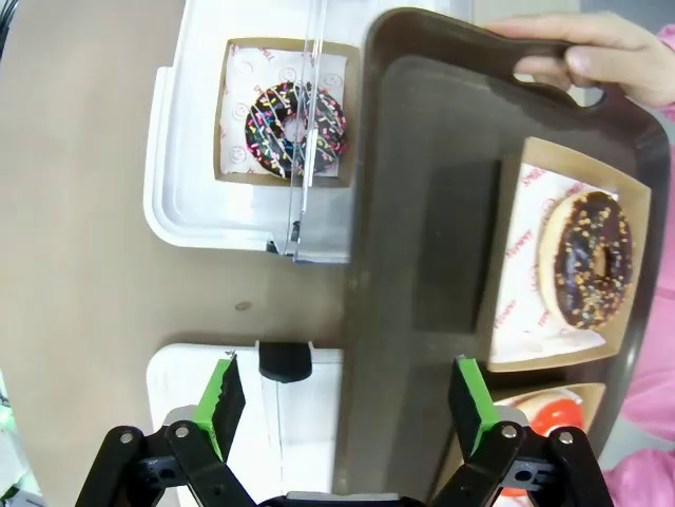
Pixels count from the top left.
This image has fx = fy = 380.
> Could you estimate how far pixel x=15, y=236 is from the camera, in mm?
Its depth is about 340 millimetres.
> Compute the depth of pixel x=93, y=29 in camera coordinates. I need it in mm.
Around 314 millimetres.
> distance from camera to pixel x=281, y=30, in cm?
That's 34.7 centimetres.
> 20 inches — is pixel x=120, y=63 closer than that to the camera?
Yes.
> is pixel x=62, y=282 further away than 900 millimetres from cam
No.
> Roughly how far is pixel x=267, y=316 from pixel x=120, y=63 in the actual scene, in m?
0.329 metres
